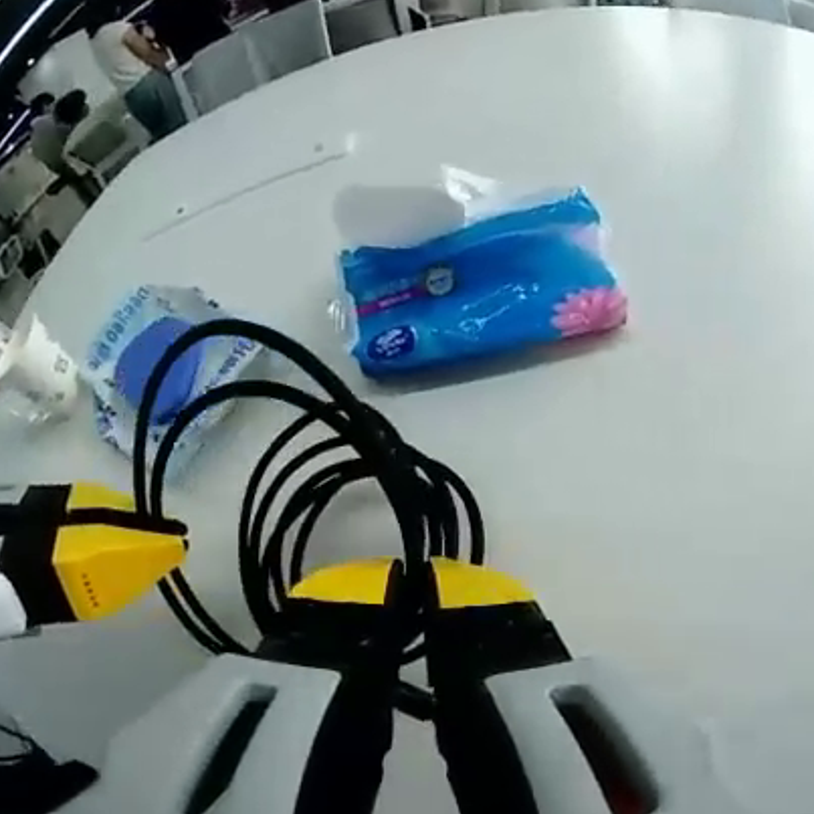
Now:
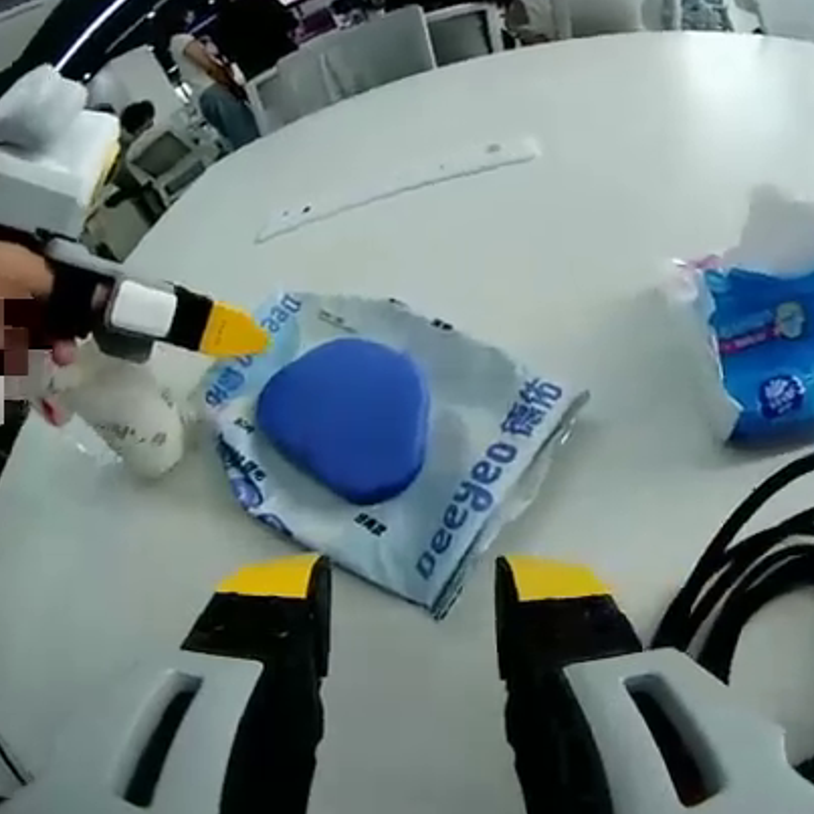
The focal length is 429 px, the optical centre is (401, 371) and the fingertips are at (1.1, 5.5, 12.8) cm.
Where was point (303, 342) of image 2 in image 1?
[146, 321]
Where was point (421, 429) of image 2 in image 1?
[187, 378]
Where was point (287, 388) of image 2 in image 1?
[127, 353]
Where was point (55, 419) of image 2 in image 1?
out of view
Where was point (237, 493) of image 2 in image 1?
[99, 426]
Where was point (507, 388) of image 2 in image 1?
[236, 345]
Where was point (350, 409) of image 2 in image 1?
[156, 364]
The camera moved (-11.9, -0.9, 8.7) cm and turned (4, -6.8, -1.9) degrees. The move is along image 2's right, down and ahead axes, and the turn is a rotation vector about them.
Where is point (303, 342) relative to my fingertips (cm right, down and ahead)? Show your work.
Same point in image 1: (146, 321)
Lens distortion: too large to triangulate
Depth by eye ≈ 25.3 cm
Right of the camera = (x - centre x) * depth / focal length = (303 - 401) * 25.3 / 429 = -5.8 cm
Down from the camera = (y - centre y) * depth / focal length = (342 - 371) * 25.3 / 429 = -1.7 cm
Offset = (right, down, depth) - fingertips = (-5.8, -1.7, 25.3) - (1.1, 5.5, 12.8) = (-6.9, -7.2, 12.5) cm
Is that point where the fingertips would close? no
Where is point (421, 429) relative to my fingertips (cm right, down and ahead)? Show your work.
Same point in image 1: (187, 378)
Lens distortion: too large to triangulate
Depth by eye ≈ 18.5 cm
Right of the camera = (x - centre x) * depth / focal length = (421 - 401) * 18.5 / 429 = 0.9 cm
Down from the camera = (y - centre y) * depth / focal length = (429 - 371) * 18.5 / 429 = 2.5 cm
Offset = (right, down, depth) - fingertips = (0.9, 2.5, 18.5) - (1.1, 5.5, 12.8) = (-0.2, -3.0, 5.7) cm
Is that point where the fingertips would close? no
